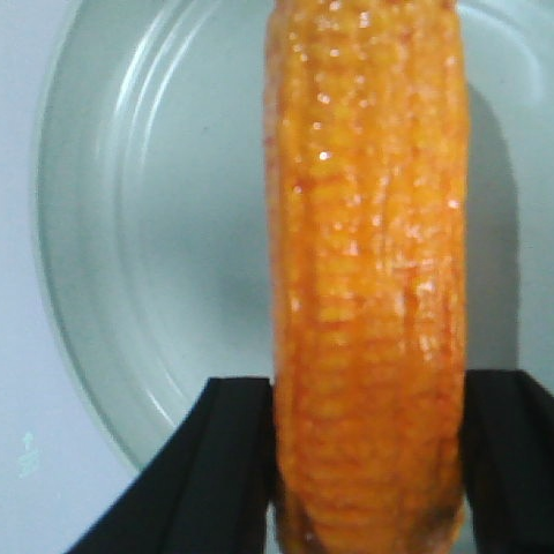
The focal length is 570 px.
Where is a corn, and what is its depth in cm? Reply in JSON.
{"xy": [366, 110], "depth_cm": 10.1}
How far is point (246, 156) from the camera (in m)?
0.169
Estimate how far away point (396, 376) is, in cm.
10.3
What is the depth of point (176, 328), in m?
0.182
